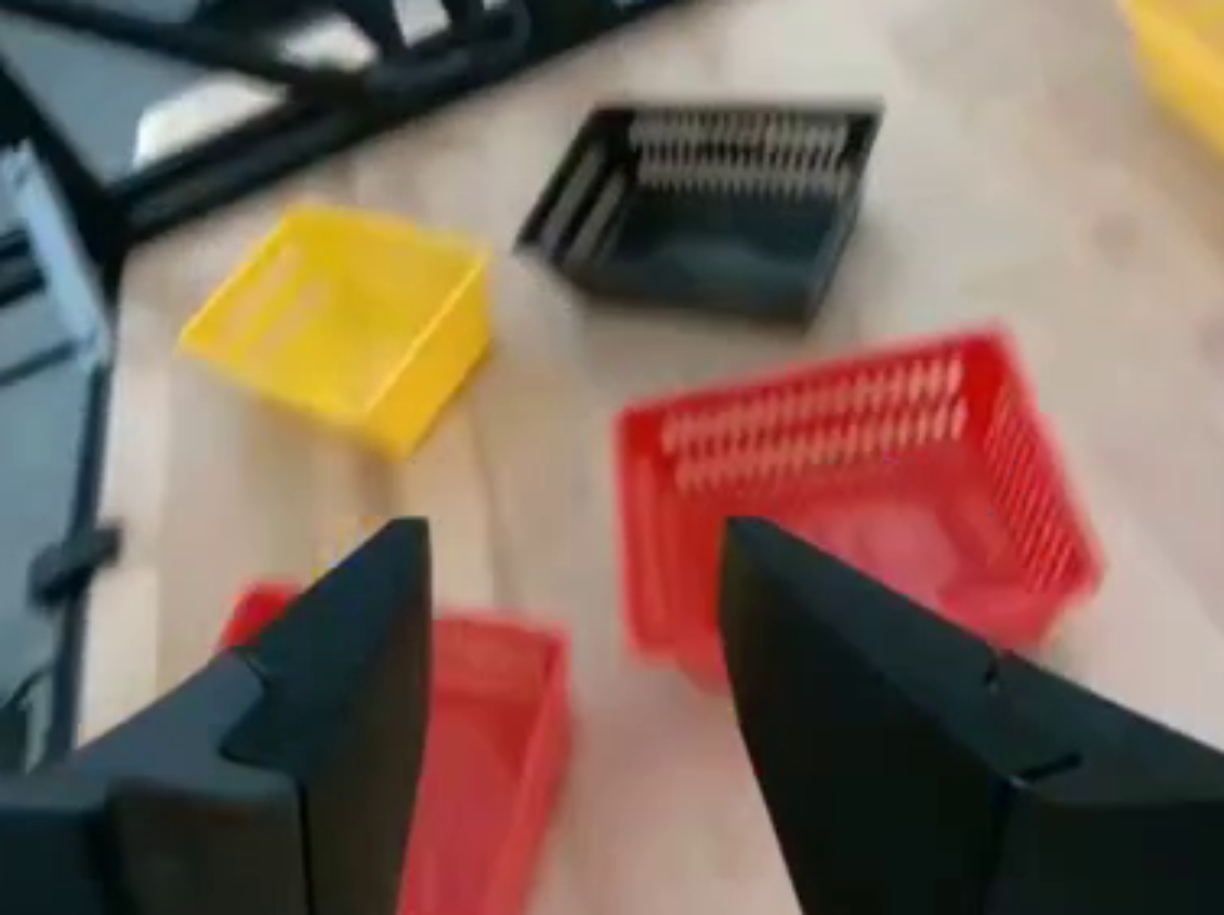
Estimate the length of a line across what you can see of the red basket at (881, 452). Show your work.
True size ≈ 15.1 cm
Opposite edges: (624, 534), (1063, 483)
Size in the image = sqrt((1063 - 624)^2 + (534 - 483)^2) = 442 px
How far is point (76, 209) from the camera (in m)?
0.724
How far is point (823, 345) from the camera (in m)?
0.483
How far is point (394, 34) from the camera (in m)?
0.316
